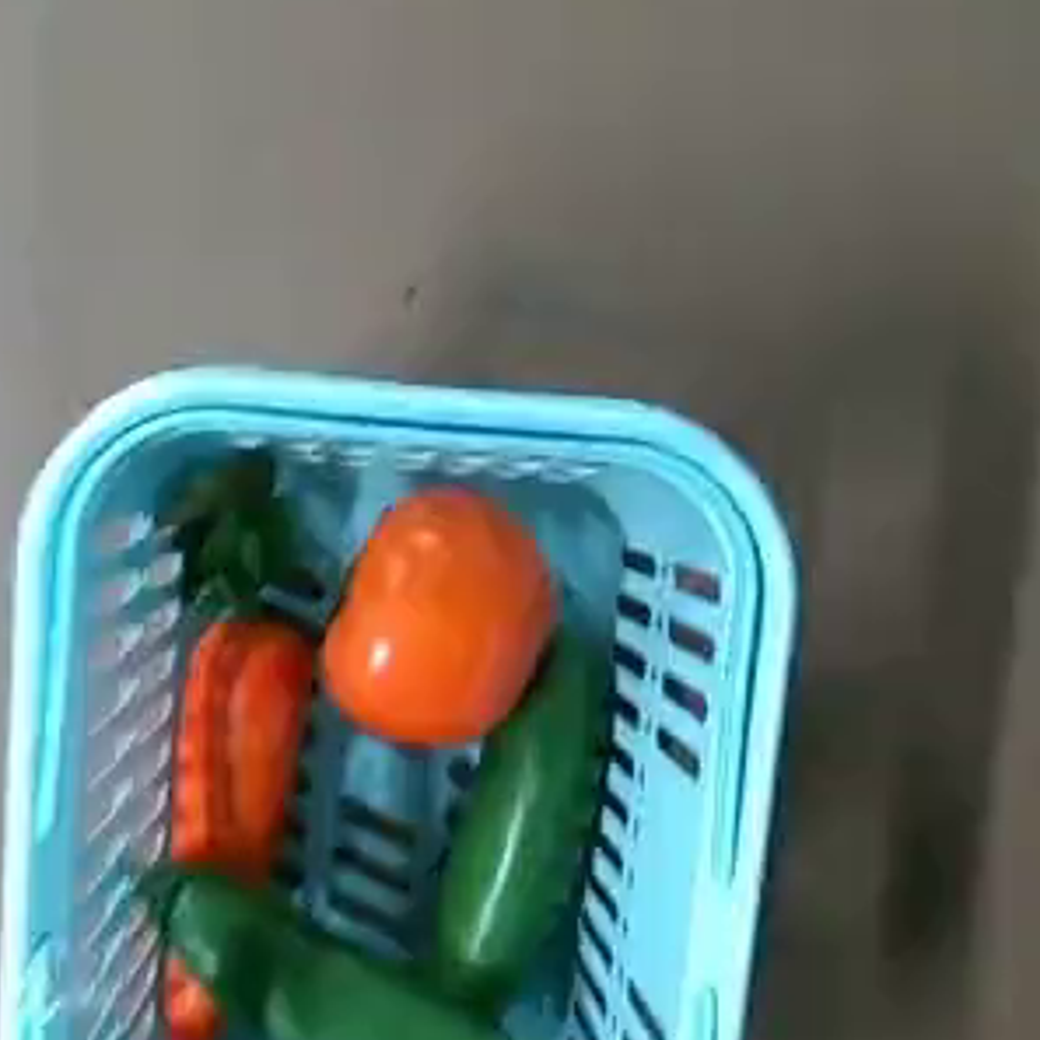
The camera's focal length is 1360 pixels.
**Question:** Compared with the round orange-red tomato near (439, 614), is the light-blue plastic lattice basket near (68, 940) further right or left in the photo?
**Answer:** left

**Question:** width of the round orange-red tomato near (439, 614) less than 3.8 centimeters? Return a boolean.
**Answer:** false

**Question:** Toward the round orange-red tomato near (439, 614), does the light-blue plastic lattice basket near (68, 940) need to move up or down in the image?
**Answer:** up

